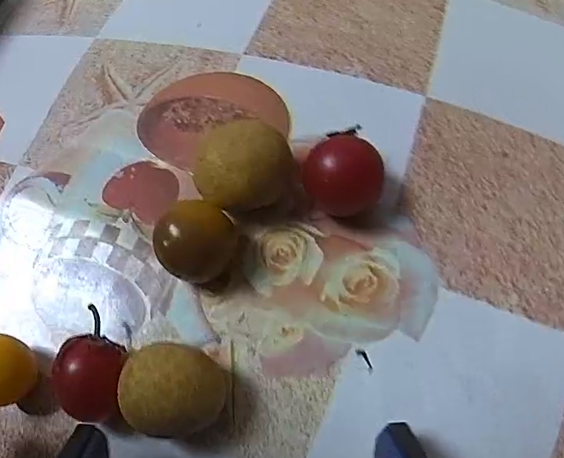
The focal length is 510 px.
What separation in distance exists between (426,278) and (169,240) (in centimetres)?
7.1

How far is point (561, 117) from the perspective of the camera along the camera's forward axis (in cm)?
15.6

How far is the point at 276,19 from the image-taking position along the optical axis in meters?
0.183

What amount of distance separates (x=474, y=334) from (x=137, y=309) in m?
0.097

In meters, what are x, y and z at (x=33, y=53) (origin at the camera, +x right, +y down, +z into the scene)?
(-0.106, -0.081, 0.193)

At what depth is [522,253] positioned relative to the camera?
0.453ft

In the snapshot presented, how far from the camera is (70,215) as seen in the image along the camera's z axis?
15.7 cm

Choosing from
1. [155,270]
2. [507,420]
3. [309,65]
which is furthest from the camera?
[309,65]

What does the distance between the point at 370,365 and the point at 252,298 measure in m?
0.038

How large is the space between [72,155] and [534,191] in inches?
6.11

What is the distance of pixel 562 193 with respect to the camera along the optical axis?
0.475 ft

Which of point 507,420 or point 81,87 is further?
point 81,87

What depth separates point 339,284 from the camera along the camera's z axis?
0.457 ft

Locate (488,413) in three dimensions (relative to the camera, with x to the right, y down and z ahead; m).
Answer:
(0.057, 0.048, 0.121)

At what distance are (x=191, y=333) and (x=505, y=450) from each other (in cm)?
9.4

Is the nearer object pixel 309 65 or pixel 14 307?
pixel 14 307

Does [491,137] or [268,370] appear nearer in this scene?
[268,370]

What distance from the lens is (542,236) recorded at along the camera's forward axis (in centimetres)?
14.0

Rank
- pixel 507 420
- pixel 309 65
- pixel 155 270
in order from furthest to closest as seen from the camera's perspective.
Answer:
pixel 309 65
pixel 155 270
pixel 507 420

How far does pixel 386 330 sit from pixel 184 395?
57 mm

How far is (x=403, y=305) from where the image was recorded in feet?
0.444

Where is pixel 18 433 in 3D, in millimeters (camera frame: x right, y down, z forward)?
(-81, 61, 130)

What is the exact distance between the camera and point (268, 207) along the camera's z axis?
0.494 ft
